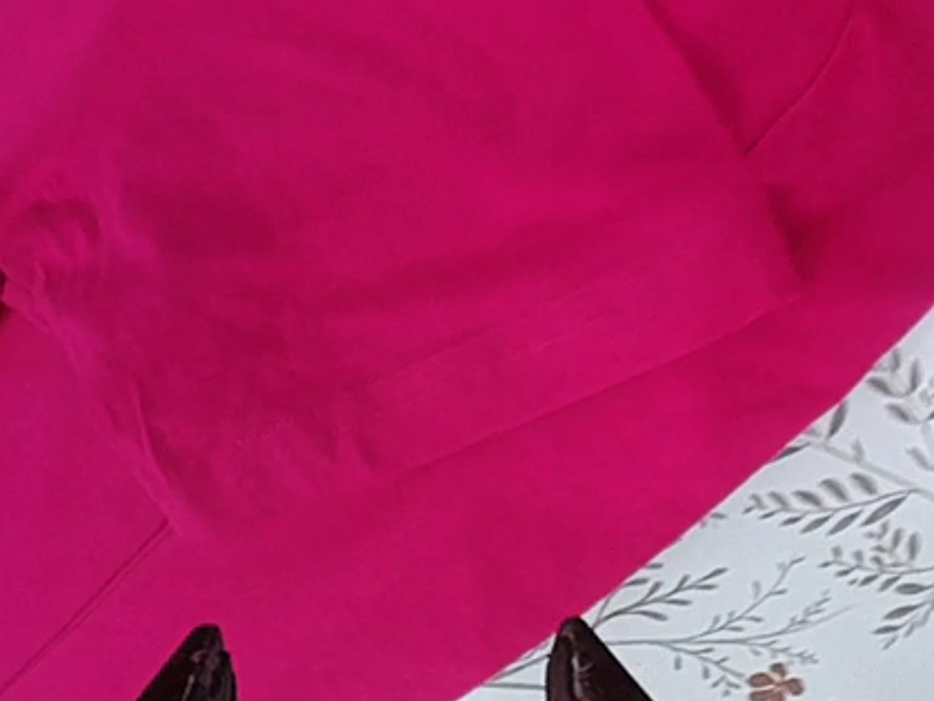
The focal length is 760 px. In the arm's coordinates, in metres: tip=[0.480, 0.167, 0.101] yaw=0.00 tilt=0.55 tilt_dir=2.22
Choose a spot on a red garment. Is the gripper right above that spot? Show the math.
Red garment: at (503, 114)
Going straight down, the gripper lands at: (509, 482)
Error right in the image ≈ -0.001 m
Error up in the image ≈ 0.086 m
Image right, in the arm's axes = (cos(yaw), sin(yaw)) = (cos(0.00), sin(0.00)) = (1.000, 0.000)
Image up, in the arm's axes = (-sin(yaw), cos(yaw)) = (0.000, 1.000)
Move = error right · image right + error up · image up = -0.001 · (1.000, 0.000) + 0.086 · (0.000, 1.000) = (-0.001, 0.086) m
New position = tip + move = (0.480, 0.167) + (-0.001, 0.086) = (0.479, 0.253) m
Length of the move = √((-0.001)² + 0.086²) = 0.086 m
Lined up (within 0.02 m)? 0.086 ≥ 0.02, so no
